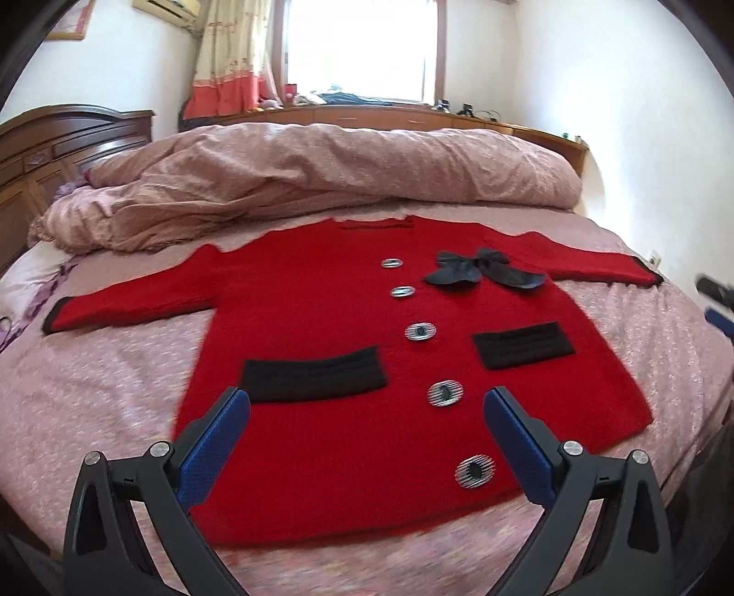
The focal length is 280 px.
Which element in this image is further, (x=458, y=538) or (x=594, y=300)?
(x=594, y=300)

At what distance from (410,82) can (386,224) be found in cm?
261.1

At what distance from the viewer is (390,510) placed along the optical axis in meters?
0.136

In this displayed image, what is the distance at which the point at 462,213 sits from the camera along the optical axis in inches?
22.56

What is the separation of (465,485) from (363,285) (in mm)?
243

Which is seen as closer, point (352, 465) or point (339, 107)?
point (352, 465)

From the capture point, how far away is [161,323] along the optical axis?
280 mm

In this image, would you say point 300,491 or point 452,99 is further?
point 452,99

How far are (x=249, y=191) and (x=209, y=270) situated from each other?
0.669ft

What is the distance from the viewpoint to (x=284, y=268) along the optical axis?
14.26 inches

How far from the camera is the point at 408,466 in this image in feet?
0.524

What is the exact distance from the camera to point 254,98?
1.694 m

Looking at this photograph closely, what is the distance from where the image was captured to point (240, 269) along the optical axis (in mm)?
356

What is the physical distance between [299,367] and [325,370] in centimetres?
2.3

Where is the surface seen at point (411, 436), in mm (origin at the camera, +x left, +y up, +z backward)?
(-30, -88, -177)

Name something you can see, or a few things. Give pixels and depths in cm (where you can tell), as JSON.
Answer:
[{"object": "bunched pink duvet", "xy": [321, 174], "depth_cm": 48.8}, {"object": "red knit cardigan", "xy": [330, 321], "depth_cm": 27.8}, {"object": "flowered bed sheet", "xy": [101, 367]}, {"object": "dark wooden headboard", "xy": [55, 138]}]

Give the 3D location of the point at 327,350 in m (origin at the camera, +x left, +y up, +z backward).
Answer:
(0.035, -0.038, -0.245)

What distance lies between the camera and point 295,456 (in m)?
0.165
